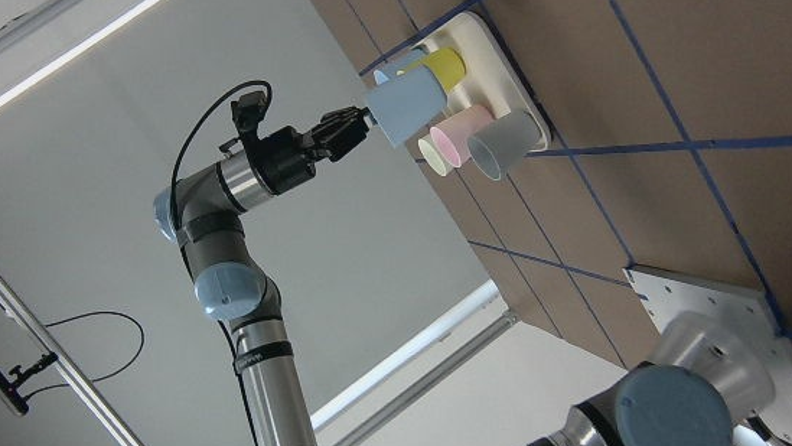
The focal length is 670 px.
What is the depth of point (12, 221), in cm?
246.3
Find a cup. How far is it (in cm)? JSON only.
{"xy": [499, 145], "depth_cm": 91.0}
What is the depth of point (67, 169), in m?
2.481
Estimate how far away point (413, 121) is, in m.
0.874
